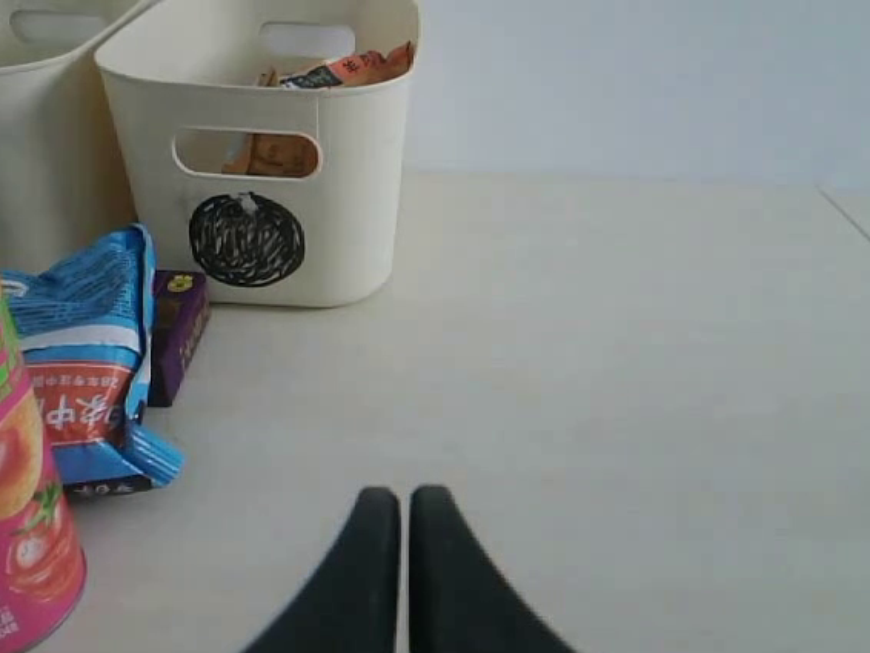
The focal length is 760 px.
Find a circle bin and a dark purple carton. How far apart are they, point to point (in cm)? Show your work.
Circle bin: pixel (306, 241), depth: about 44.1 cm
Dark purple carton: pixel (180, 291), depth: about 43.1 cm
Difference across the image: about 7.6 cm
Depth difference = 44.1 - 43.1 = 1.0 cm
Straight-line distance = sqrt(difference across the image^2 + depth difference^2) = sqrt(7.6^2 + 1.0^2) = 7.7 cm
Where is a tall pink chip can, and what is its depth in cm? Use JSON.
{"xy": [6, 569], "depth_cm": 25.3}
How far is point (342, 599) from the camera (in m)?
0.08
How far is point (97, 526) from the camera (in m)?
0.33
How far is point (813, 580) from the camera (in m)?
0.32
